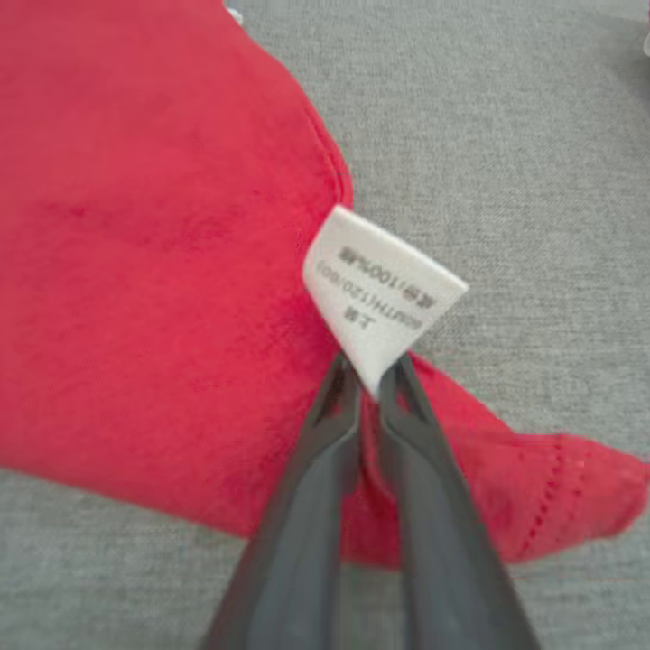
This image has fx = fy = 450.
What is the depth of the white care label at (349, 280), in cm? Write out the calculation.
Physical span: about 2.5 cm
Opposite edges: (309, 246), (418, 339)
Apparent span = sqrt((418 - 309)^2 + (339 - 246)^2) = 143 px
Distance = focal length * physical span / apparent span = 450 * 2.5 / 143 = 7.9 cm
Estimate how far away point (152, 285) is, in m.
0.10
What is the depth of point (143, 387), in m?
0.09
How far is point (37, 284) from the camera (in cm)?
9.2
